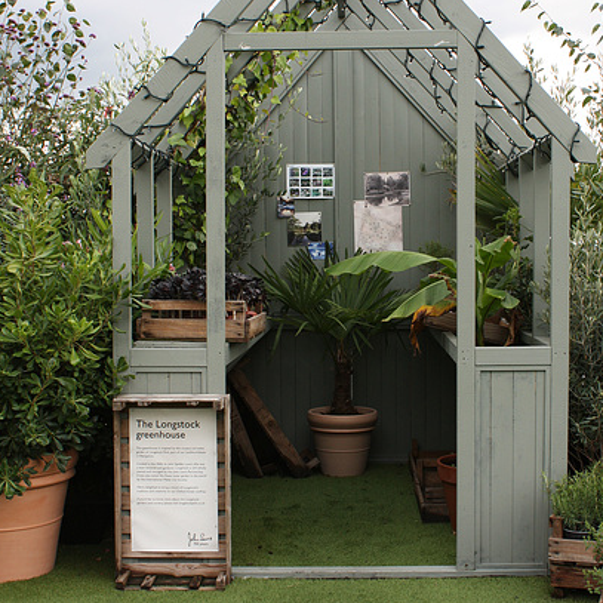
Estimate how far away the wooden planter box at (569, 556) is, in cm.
370.5
